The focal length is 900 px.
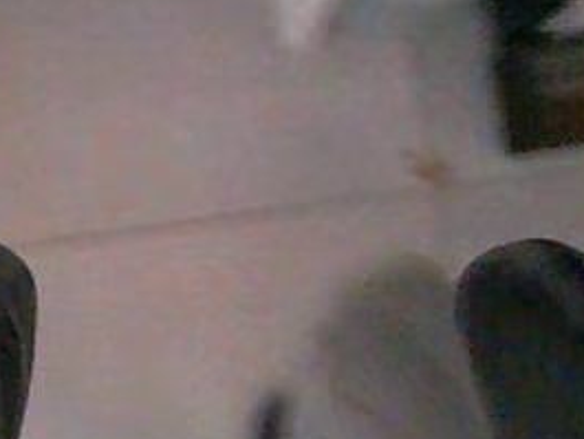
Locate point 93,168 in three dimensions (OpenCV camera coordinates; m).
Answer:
(-0.128, -0.033, 0.564)

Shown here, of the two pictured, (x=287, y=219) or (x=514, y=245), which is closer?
(x=514, y=245)

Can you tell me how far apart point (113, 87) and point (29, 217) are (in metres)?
0.100

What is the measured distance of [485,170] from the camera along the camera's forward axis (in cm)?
59.2

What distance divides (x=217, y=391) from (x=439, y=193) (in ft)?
0.626

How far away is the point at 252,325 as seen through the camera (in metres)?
0.567

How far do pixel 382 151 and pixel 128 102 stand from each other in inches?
6.54

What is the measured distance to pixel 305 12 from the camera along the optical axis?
50.8 cm

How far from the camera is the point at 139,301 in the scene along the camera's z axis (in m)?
0.561

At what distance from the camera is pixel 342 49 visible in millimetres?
588

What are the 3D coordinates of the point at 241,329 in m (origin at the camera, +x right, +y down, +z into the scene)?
(-0.034, 0.070, 0.567)

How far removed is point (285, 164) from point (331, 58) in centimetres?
7.5

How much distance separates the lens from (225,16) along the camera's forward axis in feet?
1.904

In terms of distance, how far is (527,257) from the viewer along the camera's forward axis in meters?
0.102

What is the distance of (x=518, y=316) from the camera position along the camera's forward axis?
0.096m

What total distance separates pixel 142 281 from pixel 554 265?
482 millimetres

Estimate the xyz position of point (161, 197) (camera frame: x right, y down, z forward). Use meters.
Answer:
(-0.084, -0.014, 0.567)

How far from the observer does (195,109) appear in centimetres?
57.4

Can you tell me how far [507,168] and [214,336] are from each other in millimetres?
217
